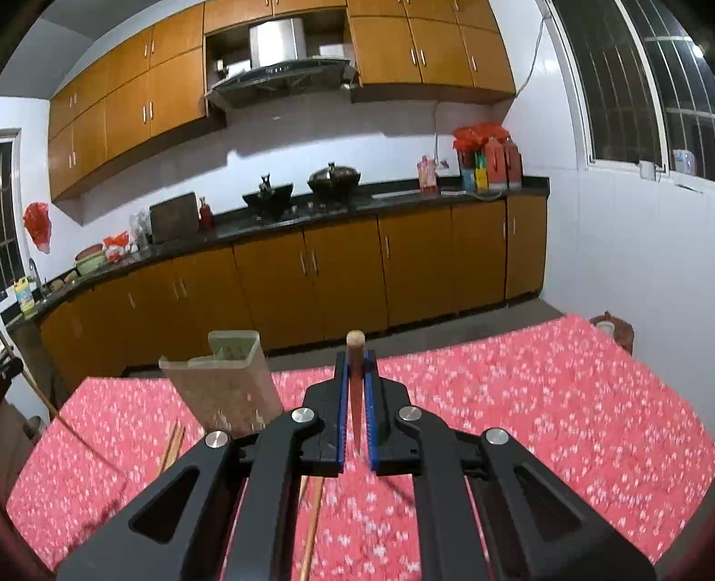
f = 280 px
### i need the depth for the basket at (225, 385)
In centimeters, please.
28 centimeters.

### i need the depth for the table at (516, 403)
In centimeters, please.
32 centimeters.

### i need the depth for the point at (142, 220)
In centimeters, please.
153 centimeters.

